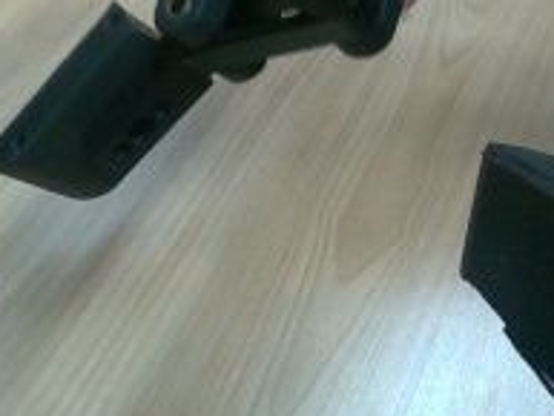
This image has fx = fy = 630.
### How far is the spot at (x=291, y=374) from where the picture was taken? (Unit: centimetres) No need to be exact.
22 cm

### Work out how far the spot at (x=44, y=199) is from the camera's viewpoint. (Unit: centimetres) No need to be exact.
23 cm

### camera to the spot at (x=144, y=291) longer than camera to the spot at (x=228, y=87)? (yes/no)
No

### I'm wondering how far the spot at (x=144, y=291) is from the spot at (x=397, y=230). (Unit: centimetres) No need to be exact.
10 cm

### Give the depth of the spot at (x=110, y=208) relative to the camera. (Unit: centimetres) No need to be exact.
23 cm

### What's the z-distance of the spot at (x=397, y=230) from the camera? (Unit: centimetres) No need to be exact.
25 cm

### how far between the spot at (x=368, y=245) and the spot at (x=110, y=208)
(Unit: centimetres) No need to be exact.
10 cm

